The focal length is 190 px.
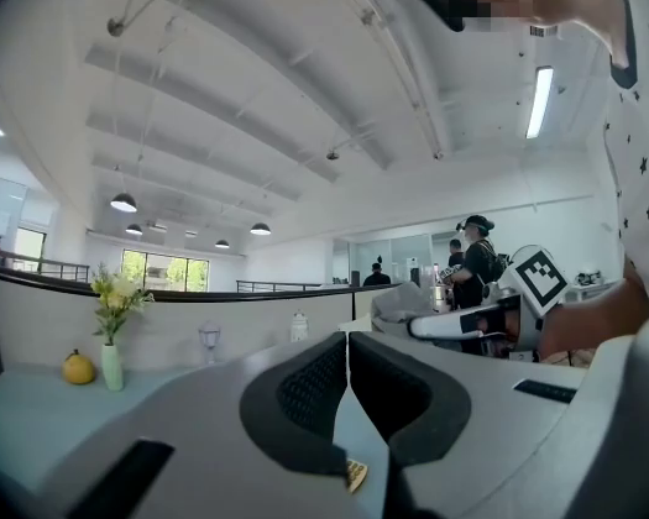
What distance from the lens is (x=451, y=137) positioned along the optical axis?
255.1 centimetres

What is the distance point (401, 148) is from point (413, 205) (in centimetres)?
126.6

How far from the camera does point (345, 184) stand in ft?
15.472

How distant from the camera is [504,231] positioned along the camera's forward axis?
7.806 ft

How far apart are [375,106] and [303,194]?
3626 millimetres

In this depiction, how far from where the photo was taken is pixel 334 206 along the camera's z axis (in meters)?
4.904

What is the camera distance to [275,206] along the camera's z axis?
603.7 centimetres

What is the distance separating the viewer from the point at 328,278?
5015 mm

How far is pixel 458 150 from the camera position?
286.1cm

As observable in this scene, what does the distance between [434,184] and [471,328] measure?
413.9cm

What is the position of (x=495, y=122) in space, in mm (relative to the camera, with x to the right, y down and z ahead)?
(2879, -2300, 1876)

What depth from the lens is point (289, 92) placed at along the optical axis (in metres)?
2.151

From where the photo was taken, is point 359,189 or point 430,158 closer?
point 430,158

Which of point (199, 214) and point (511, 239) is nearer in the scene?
point (511, 239)

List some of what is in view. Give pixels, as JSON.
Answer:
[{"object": "calculator", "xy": [354, 473]}]

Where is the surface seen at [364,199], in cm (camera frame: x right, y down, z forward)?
(97.6, -149.7, 437.6)

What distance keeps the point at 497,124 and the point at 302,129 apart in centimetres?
359.6

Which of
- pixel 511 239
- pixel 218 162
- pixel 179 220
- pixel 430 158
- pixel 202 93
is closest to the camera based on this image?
pixel 202 93
